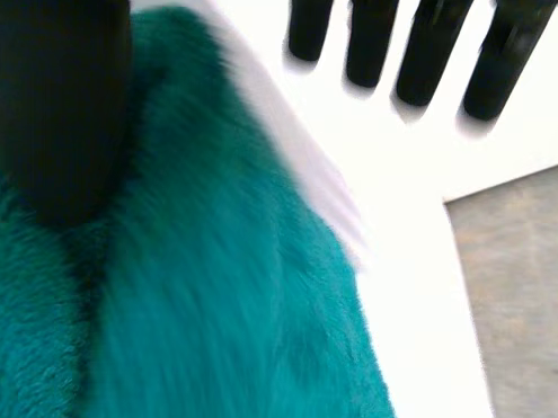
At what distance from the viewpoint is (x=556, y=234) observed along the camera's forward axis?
0.724 m

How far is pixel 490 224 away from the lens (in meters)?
0.809

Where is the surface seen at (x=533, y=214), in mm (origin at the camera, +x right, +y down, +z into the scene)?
(456, 10, 769)

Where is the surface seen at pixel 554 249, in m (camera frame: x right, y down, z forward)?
(0.458, 0.068, 0.713)

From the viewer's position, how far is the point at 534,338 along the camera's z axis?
654 millimetres

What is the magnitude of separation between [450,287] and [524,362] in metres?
0.155

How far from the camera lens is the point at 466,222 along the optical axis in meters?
0.841

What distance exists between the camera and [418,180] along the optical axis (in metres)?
0.725

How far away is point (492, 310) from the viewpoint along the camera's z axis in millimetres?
716

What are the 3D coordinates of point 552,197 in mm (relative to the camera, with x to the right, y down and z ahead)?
(490, -20, 765)

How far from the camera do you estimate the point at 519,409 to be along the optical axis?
2.014ft

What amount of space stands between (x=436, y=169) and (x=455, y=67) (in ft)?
0.676

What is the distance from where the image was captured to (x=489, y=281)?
0.748 meters

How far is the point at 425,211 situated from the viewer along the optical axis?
27.06 inches
